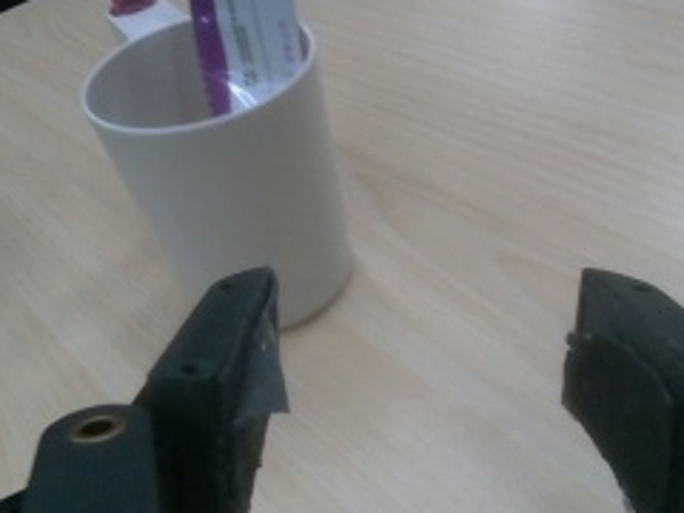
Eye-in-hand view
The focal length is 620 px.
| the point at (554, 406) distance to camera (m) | 0.20 |
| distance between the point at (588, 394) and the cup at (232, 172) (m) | 0.13 |
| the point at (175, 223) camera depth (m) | 0.21 |
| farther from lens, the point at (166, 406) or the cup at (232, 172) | cup at (232, 172) |
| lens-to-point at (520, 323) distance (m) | 0.23 |
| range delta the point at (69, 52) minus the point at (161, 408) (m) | 0.40 |
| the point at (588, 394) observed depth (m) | 0.09 |
